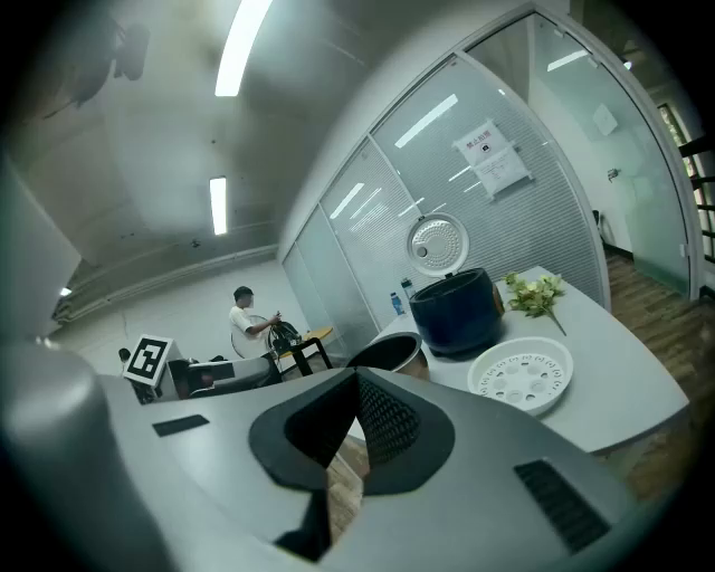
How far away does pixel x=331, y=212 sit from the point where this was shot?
201 centimetres
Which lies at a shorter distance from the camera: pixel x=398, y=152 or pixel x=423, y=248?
Pixel x=423, y=248
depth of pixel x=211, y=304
278 centimetres
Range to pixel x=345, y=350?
282 centimetres
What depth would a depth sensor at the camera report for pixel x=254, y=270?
336 centimetres
